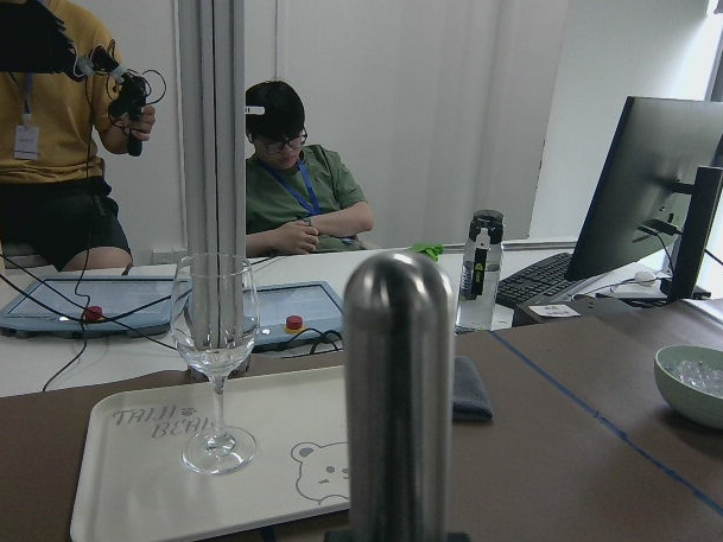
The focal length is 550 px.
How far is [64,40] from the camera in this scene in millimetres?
1049

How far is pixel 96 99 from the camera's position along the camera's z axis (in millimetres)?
1558

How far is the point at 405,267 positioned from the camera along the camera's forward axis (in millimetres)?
107

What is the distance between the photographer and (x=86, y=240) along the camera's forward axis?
138.8cm

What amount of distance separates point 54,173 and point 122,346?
819 millimetres

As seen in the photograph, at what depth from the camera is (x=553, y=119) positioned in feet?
7.393

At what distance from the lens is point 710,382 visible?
0.643 metres

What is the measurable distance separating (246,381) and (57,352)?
0.449m

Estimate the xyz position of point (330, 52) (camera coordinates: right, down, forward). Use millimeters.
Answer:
(-141, -1001, 2524)

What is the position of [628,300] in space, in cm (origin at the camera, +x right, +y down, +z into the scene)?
(55.9, 6.2, 115.8)

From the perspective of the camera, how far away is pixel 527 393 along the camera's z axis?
2.223 ft

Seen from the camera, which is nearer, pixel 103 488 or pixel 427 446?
pixel 427 446

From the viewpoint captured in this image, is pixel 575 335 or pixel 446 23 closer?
pixel 575 335

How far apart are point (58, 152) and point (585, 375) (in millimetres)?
1463

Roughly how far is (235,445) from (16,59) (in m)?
0.901

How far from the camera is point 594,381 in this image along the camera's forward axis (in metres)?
0.715

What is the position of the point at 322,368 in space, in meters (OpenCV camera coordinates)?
(-0.048, 0.119, 0.677)

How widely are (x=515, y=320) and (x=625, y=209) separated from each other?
10.80 inches

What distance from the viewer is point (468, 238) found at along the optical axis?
1002 mm

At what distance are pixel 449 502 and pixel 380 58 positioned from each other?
2443 mm

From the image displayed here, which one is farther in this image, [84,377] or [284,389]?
[84,377]

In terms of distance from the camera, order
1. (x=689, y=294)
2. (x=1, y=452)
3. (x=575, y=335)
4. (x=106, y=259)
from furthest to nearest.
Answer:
(x=106, y=259) → (x=689, y=294) → (x=575, y=335) → (x=1, y=452)

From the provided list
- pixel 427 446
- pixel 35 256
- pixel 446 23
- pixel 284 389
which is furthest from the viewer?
pixel 446 23
